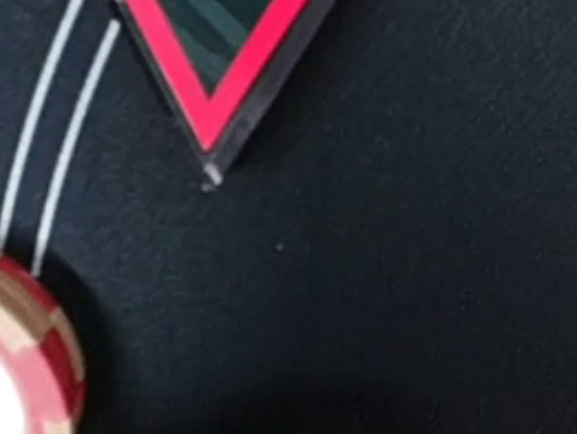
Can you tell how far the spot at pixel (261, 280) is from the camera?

9.5 cm

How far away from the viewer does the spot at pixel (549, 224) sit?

9.2 cm

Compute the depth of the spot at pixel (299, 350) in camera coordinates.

9.7 cm

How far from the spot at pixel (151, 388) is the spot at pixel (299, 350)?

2.1 cm

